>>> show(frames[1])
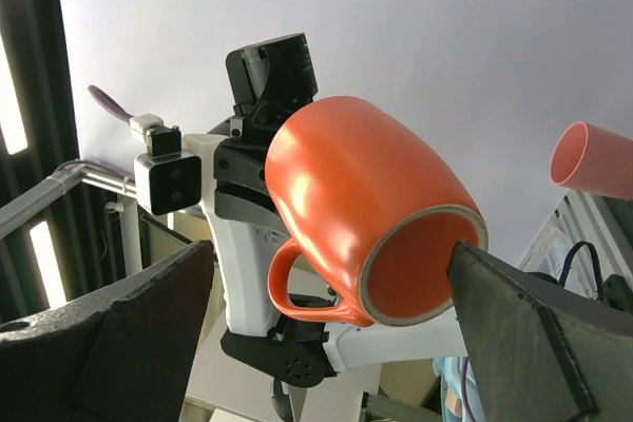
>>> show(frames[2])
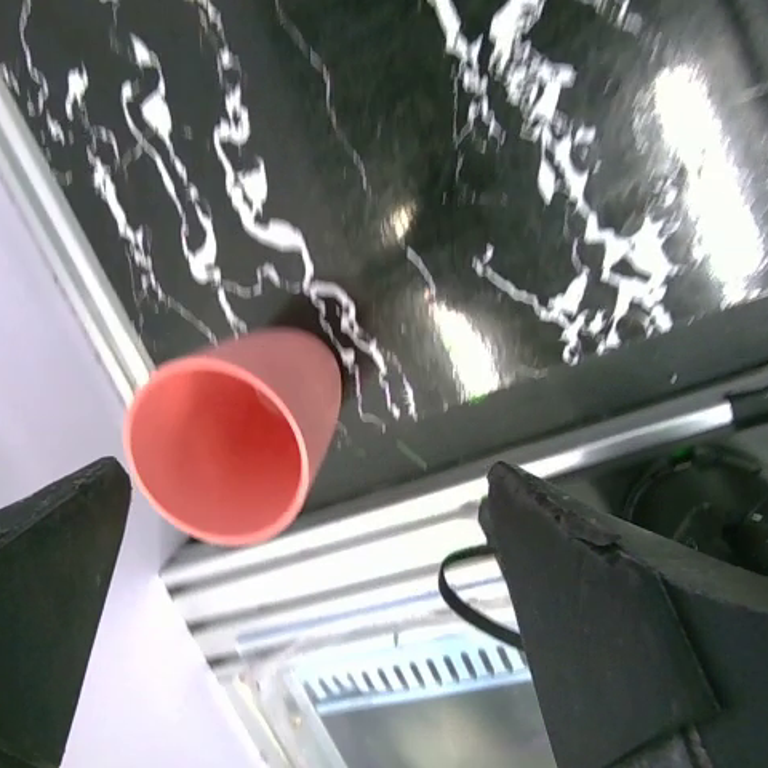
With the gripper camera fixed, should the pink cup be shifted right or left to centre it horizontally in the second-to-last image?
Left.
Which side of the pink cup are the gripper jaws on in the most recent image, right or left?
Right.
